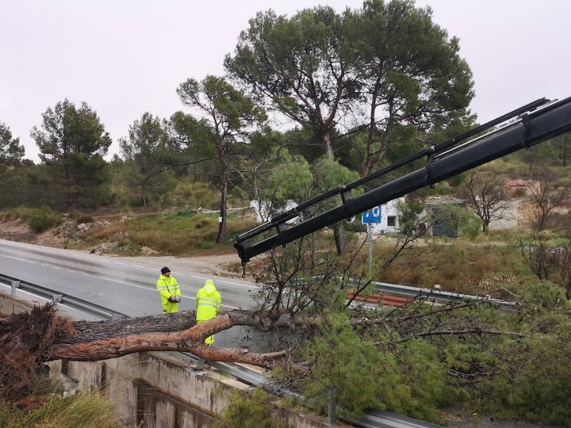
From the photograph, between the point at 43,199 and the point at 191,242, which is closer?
the point at 191,242

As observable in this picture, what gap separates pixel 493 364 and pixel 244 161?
18960 mm

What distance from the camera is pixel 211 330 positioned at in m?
7.24

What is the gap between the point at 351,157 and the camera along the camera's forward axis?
74.3 feet

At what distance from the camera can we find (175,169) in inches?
1085

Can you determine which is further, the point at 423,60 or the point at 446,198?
the point at 446,198

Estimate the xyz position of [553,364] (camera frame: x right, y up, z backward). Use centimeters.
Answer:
(285, -160, -543)

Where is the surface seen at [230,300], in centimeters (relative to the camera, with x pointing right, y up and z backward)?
(-142, -222, -1310)

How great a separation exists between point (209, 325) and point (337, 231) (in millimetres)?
5807

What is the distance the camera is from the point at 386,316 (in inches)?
276

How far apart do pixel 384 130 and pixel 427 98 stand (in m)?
1.98

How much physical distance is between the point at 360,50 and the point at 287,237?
44.0ft

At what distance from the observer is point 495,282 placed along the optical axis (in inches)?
492

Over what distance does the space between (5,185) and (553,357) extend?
48.2 meters

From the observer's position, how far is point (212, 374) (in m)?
6.53

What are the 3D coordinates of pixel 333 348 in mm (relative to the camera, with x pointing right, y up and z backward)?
(502, -1399, -5303)

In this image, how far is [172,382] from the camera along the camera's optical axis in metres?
7.01

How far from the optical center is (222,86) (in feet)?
82.3

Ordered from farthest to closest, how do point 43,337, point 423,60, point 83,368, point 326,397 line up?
point 423,60, point 83,368, point 43,337, point 326,397

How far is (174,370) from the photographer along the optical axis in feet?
22.9

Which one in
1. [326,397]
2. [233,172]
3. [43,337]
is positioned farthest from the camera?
[233,172]

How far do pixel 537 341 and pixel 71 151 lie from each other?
36.9 m

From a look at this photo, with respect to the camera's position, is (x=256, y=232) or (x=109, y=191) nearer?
(x=256, y=232)
